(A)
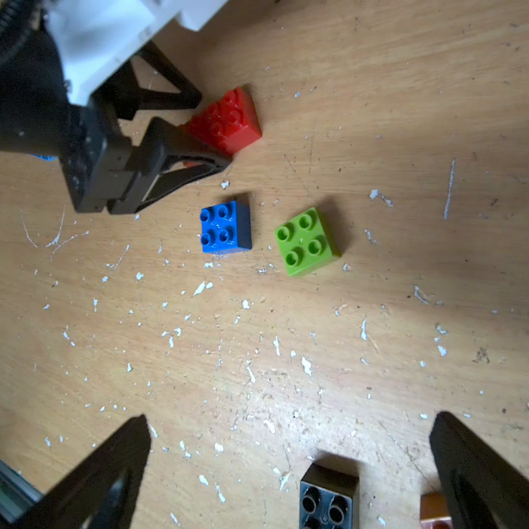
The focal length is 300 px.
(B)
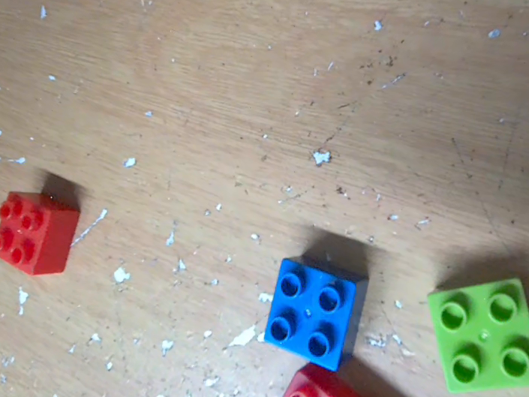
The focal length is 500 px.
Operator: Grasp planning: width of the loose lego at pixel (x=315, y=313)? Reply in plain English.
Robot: From the image, the width of the loose lego at pixel (x=315, y=313) is estimated at 34 millimetres.
